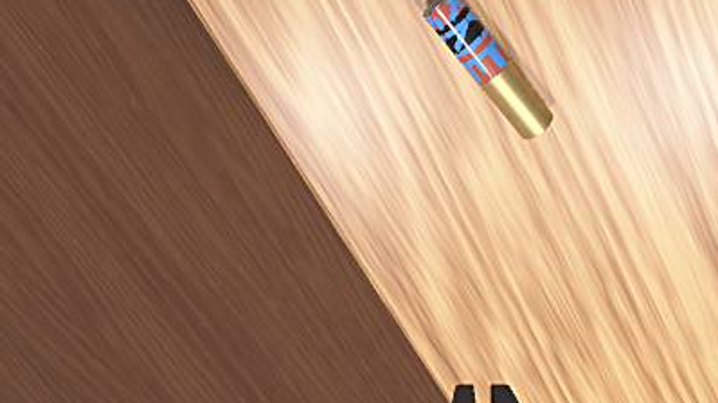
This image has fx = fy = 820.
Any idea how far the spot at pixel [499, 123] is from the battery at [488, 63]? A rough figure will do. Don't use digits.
two centimetres
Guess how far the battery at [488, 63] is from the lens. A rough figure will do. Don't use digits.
twenty-one centimetres
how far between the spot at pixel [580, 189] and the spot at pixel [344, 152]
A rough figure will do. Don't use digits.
seven centimetres
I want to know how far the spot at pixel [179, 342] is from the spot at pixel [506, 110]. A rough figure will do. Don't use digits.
one hundred eleven centimetres
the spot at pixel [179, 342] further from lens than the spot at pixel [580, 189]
yes
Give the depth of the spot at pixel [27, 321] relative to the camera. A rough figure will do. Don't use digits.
one hundred twenty-six centimetres
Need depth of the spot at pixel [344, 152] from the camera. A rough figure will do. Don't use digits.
twenty-four centimetres
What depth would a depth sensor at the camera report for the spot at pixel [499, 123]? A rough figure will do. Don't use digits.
twenty-three centimetres
